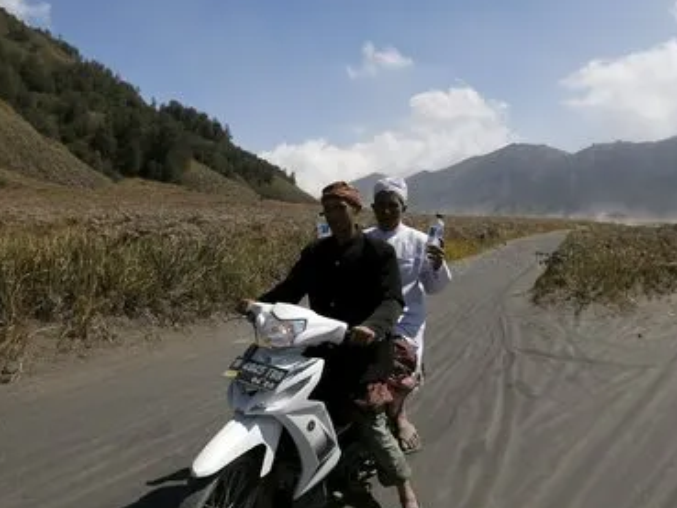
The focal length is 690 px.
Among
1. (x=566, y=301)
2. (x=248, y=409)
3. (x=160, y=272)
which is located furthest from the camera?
(x=566, y=301)

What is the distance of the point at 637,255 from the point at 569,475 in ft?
44.5

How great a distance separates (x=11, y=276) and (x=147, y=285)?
2.00 m

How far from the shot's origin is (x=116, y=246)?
1065 cm

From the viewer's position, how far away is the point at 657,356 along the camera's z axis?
9.08 m

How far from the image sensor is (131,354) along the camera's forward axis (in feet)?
27.6

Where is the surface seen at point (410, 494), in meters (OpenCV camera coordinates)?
(0.43, 1.42, 4.16)

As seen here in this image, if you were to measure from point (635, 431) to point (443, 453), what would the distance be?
6.06 ft

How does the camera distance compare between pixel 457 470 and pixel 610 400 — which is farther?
pixel 610 400

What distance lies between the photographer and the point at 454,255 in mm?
27698

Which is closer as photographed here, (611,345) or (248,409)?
(248,409)

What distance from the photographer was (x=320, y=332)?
3.55 meters

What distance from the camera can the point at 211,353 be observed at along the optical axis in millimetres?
8861

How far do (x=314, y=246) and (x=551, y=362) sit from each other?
5710 millimetres

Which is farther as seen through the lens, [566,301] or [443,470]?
[566,301]

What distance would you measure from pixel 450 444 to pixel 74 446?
2.95 metres

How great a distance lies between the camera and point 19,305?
829cm

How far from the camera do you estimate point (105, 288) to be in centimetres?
941

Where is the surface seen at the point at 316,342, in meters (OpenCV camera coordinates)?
(-0.11, 0.45, 3.56)

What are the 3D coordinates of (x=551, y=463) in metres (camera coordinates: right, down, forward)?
(1.61, 1.57, 5.27)

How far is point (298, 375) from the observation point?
3.50m

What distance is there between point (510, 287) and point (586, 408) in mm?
10223

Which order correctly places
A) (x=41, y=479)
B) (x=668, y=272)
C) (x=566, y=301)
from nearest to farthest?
(x=41, y=479), (x=566, y=301), (x=668, y=272)
